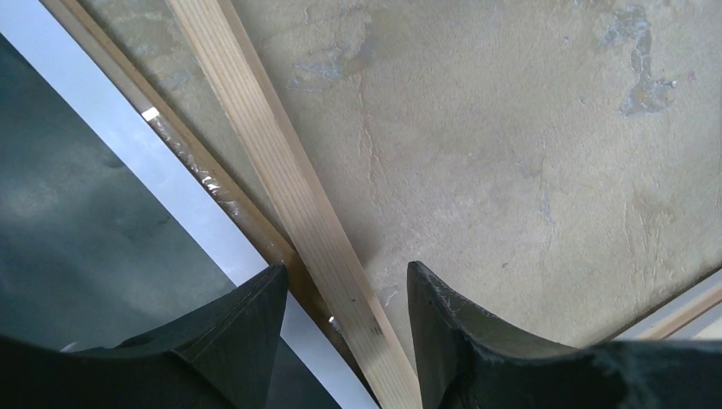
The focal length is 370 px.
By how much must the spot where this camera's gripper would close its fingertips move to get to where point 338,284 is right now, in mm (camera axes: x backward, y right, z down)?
(-12, -5, 8)

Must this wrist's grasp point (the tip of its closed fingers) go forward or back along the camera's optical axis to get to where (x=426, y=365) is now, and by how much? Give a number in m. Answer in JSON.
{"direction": "back", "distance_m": 0.042}

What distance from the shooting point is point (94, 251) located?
143 millimetres

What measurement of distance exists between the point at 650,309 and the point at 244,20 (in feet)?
0.873

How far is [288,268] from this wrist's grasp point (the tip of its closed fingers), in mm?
28

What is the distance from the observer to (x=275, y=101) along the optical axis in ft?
0.496

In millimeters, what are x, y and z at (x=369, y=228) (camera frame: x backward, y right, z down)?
(-170, 1, 10)

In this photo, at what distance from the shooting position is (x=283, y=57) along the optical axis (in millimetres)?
151

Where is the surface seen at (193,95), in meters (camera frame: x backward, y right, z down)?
(-0.145, -0.069, -0.045)

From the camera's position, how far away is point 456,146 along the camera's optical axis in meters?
0.174

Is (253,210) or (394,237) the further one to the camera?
(394,237)

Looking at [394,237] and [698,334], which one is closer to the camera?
[394,237]

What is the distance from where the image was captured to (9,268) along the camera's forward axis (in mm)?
137

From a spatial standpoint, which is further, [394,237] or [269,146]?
[394,237]

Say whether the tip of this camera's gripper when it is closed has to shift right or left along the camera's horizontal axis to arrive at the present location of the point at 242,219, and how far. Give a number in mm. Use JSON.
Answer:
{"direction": "left", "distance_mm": 44}

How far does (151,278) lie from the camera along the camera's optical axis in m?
0.149

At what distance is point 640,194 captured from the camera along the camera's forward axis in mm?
201

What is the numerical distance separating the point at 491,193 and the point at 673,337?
0.153 m

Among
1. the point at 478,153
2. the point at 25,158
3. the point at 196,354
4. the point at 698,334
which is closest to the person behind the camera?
the point at 196,354

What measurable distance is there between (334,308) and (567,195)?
13.4cm

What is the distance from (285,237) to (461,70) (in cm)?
11.0

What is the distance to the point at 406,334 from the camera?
7.18 inches

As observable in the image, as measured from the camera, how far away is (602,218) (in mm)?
198

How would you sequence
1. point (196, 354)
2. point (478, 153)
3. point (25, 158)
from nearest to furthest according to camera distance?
point (196, 354) → point (25, 158) → point (478, 153)

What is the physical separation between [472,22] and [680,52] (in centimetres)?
12.2

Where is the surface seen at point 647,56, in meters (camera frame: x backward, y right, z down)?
(-0.189, 0.147, -0.079)

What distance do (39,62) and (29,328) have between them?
0.330ft
